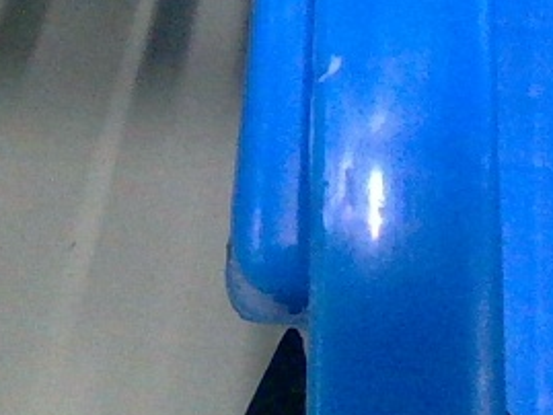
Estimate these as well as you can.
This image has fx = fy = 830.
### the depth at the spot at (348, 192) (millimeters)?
67 mm

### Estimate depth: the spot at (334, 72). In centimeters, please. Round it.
7 cm

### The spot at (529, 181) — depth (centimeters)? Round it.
23 cm

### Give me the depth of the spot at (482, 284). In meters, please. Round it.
0.07 m

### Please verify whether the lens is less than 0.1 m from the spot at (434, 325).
yes

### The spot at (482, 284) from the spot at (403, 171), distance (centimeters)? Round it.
1 cm

